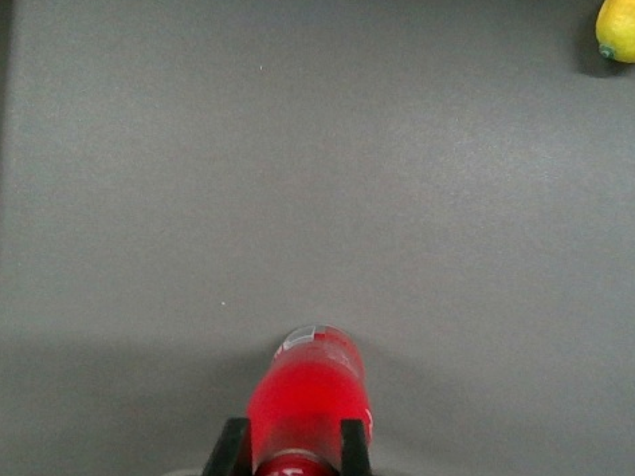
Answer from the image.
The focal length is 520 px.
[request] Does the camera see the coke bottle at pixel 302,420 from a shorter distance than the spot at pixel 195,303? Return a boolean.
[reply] True
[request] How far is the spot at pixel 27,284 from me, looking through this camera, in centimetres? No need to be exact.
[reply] 31 cm.
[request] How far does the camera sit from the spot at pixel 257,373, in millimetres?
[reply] 311 mm.
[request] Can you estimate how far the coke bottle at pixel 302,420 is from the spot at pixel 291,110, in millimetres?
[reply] 207 mm.
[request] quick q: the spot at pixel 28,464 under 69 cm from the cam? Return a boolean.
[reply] True
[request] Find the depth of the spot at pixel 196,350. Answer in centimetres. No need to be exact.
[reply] 31 cm.
